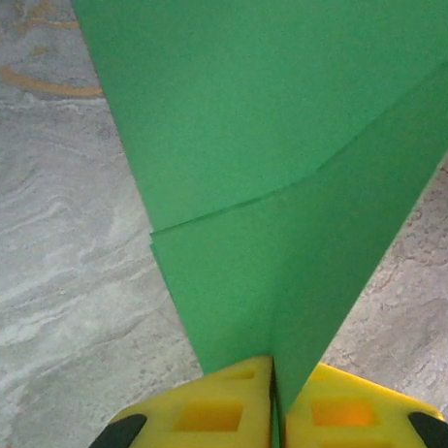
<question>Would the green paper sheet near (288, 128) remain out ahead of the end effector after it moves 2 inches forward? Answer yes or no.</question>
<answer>no</answer>
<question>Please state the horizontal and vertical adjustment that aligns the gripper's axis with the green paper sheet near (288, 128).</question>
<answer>right: 0.1 inches, up: 2.1 inches</answer>
